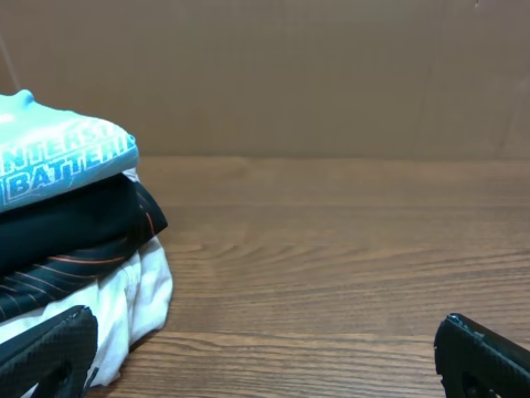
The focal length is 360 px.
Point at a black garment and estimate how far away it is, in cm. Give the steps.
Pixel: (75, 220)
Edge pixels: (11, 210), (30, 264)
Span in the image = √((30 - 11)² + (264 - 210)²) = 57 px
Physical span ≈ 3.8 cm
Distance from the camera = focal length × physical span / span in the image = 360 × 3.8 / 57 = 24.0 cm
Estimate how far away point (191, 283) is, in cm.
35.2
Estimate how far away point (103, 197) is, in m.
0.276
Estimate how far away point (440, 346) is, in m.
0.095
